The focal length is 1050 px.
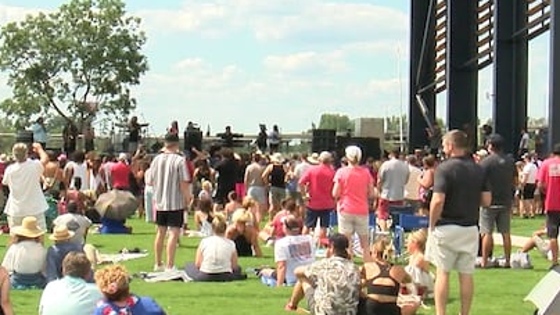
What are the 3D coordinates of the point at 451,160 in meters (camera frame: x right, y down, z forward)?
(1.58, 0.03, 9.80)

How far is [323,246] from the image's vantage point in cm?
1572

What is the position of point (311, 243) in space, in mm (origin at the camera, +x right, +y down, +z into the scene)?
(366, 1017, 12490)

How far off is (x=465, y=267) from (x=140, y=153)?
61.1 ft

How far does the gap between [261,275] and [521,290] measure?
10.3 feet

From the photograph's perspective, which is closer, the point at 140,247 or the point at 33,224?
the point at 33,224

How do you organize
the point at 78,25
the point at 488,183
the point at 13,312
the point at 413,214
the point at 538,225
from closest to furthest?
the point at 13,312, the point at 488,183, the point at 413,214, the point at 538,225, the point at 78,25

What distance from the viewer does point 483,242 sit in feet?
48.3

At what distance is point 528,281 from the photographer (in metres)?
13.2

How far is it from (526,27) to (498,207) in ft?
57.1

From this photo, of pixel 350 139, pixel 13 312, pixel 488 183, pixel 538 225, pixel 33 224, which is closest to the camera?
pixel 13 312

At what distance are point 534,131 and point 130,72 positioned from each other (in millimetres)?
23917

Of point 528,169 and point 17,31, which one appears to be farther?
point 17,31

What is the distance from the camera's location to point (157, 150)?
3452 cm

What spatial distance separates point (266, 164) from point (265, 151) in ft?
43.7

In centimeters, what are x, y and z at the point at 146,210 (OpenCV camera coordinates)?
(-289, 114, 2256)

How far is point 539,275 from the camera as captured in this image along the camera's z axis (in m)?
13.8

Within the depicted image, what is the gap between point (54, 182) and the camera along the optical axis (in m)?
20.1

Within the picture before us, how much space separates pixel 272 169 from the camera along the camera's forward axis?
21.4 m

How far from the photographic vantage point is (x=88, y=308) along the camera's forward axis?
757 centimetres

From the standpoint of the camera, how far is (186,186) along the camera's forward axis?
43.2ft

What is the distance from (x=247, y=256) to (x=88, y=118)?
114 ft

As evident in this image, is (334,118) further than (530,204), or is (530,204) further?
(334,118)
